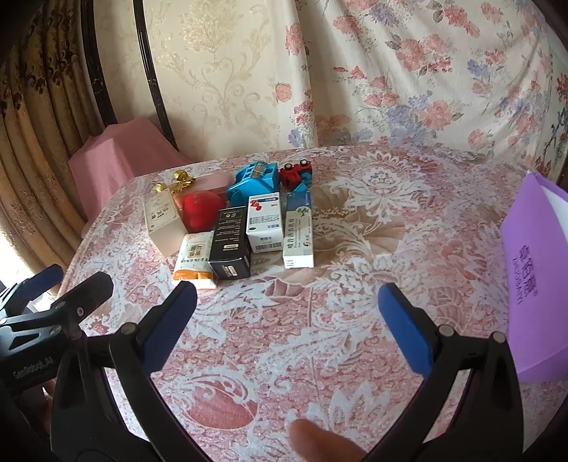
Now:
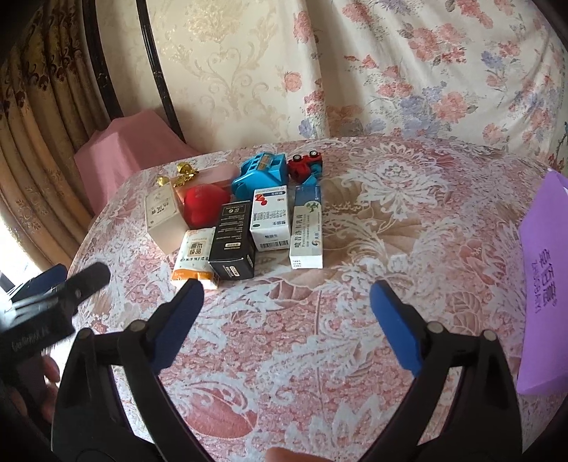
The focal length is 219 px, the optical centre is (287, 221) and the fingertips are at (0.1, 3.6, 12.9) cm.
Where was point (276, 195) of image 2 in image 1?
[269, 201]
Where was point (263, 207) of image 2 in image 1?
[258, 212]
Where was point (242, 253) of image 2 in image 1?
[240, 253]
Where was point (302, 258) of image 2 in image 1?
[294, 258]
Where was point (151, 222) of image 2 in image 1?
[151, 226]
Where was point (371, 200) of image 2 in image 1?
[357, 205]
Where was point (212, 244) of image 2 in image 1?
[211, 246]
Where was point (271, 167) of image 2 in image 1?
[265, 175]
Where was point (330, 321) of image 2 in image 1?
[322, 315]
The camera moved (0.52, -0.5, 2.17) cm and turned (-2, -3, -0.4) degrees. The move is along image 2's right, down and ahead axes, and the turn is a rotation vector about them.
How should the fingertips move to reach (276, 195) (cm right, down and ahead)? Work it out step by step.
In image 1: (269, 201)
Lens distortion: small
With the camera's turn undone = (269, 201) rotated by (2, 3, 0.4) degrees = (281, 193)
Disparity in x = 281 - 276 = 5 px, too small to triangulate
Estimated depth ~ 25.4 cm
Right of the camera = (x - centre x) * depth / focal length = (276 - 287) * 25.4 / 219 = -1.3 cm
Down from the camera = (y - centre y) * depth / focal length = (195 - 221) * 25.4 / 219 = -3.0 cm
Offset = (right, down, depth) - fingertips = (-1.3, -3.0, 25.4) - (0.1, 3.6, 12.9) = (-1.4, -6.6, 12.5) cm
Between the fingers? no
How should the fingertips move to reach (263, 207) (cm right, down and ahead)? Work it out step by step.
In image 1: (258, 212)
Lens distortion: small
With the camera's turn undone = (258, 212) rotated by (2, 3, 0.4) degrees = (270, 204)
Disparity in x = 270 - 263 = 7 px, too small to triangulate
Estimated depth ~ 24.3 cm
Right of the camera = (x - centre x) * depth / focal length = (263 - 287) * 24.3 / 219 = -2.7 cm
Down from the camera = (y - centre y) * depth / focal length = (207 - 221) * 24.3 / 219 = -1.6 cm
Offset = (right, down, depth) - fingertips = (-2.7, -1.6, 24.3) - (0.1, 3.6, 12.9) = (-2.8, -5.2, 11.4) cm
Between the fingers? no
